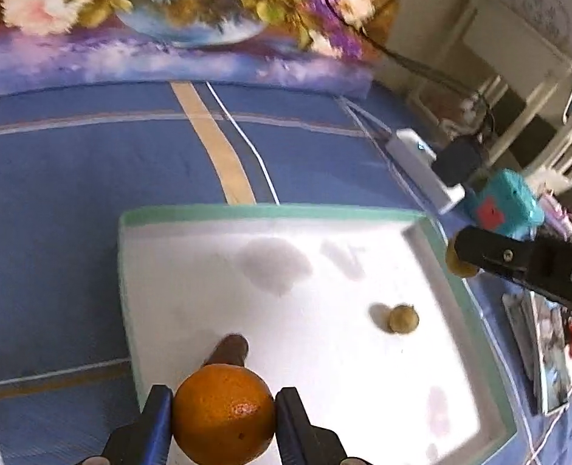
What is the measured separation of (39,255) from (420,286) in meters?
0.322

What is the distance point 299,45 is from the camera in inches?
16.95

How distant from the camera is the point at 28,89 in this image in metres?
0.295

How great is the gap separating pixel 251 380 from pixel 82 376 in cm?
12.6

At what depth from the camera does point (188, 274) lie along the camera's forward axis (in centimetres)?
24.2

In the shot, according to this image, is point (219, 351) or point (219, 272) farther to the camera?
point (219, 272)

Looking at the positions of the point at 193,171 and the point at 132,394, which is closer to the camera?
the point at 132,394

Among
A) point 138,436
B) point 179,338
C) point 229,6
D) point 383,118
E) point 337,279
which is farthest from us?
point 383,118

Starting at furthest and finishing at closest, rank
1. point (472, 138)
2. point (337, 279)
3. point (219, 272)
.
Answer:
point (472, 138) > point (337, 279) > point (219, 272)

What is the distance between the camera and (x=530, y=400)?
32.6 cm

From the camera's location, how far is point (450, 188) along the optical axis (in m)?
0.439

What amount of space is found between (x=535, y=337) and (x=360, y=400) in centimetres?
25.6

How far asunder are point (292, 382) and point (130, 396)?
10.2cm

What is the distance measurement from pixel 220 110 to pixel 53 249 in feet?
0.753

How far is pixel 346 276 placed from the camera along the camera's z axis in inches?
11.93

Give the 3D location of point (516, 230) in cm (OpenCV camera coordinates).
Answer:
(30.9, -1.6, 43.1)

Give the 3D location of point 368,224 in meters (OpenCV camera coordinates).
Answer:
(0.076, -0.009, 0.341)

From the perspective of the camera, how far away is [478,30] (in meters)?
0.523

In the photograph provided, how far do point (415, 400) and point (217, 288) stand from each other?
176mm

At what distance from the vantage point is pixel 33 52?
0.904 ft

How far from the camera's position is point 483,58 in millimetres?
531

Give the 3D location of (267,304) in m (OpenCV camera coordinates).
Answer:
(-0.012, 0.050, 0.255)
